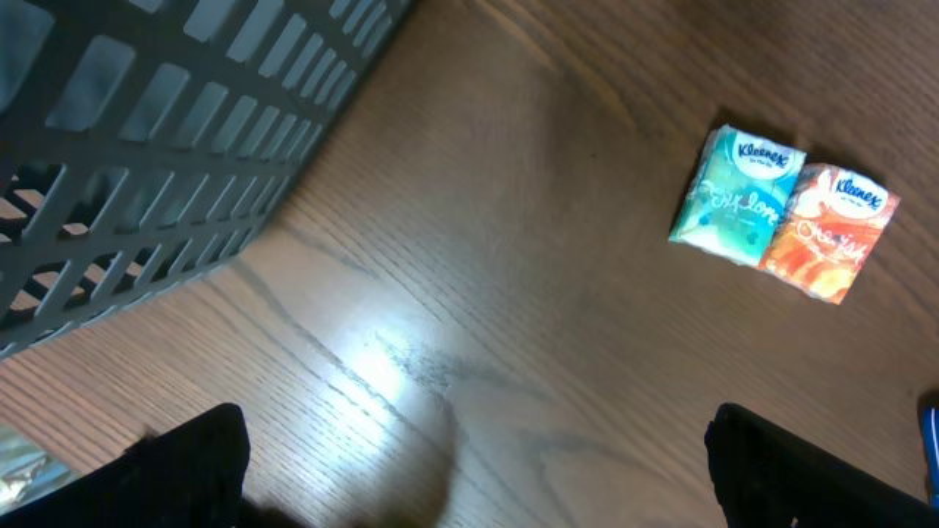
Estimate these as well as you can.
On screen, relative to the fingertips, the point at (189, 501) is lower.
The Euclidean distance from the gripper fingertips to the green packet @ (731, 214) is 0.25 meters.
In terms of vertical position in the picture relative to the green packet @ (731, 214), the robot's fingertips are further down.
